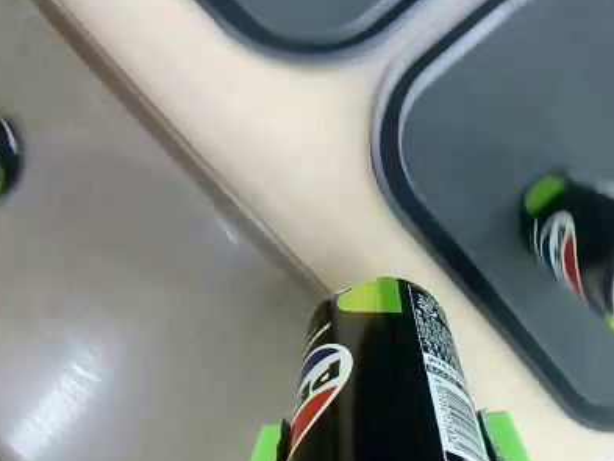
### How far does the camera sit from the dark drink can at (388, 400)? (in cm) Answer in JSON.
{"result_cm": 11.5}

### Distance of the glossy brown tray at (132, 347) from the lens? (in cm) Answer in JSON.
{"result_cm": 31.2}

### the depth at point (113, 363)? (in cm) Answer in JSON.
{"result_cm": 31.6}

